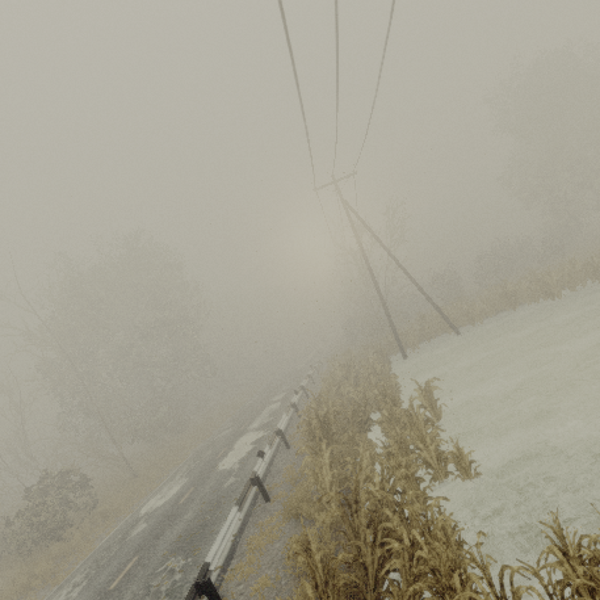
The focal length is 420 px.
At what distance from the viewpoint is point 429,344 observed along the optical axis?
27634 millimetres

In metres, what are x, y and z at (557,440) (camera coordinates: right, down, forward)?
(6.29, 3.46, 9.47)

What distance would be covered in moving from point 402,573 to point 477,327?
22.3 meters

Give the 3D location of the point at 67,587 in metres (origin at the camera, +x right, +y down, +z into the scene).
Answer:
(-7.41, 9.31, 13.66)

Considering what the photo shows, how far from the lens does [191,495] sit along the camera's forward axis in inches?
671

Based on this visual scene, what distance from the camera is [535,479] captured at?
8394mm

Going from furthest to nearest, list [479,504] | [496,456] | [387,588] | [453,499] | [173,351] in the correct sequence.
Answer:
1. [173,351]
2. [496,456]
3. [453,499]
4. [479,504]
5. [387,588]

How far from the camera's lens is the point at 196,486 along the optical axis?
59.3 ft

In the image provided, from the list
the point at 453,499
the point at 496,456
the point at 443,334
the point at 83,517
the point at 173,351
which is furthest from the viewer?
the point at 173,351

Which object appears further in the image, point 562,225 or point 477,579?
point 562,225

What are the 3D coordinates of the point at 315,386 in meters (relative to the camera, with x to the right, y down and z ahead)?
(1.29, 6.69, 31.36)

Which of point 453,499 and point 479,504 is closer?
point 479,504

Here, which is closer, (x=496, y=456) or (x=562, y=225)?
(x=496, y=456)

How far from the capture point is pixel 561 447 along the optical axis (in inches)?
359

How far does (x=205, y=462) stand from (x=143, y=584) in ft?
36.9

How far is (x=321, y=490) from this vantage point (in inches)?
395

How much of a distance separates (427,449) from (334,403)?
6100 mm

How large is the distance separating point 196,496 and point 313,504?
7.86 m

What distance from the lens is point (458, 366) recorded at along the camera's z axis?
19.7m
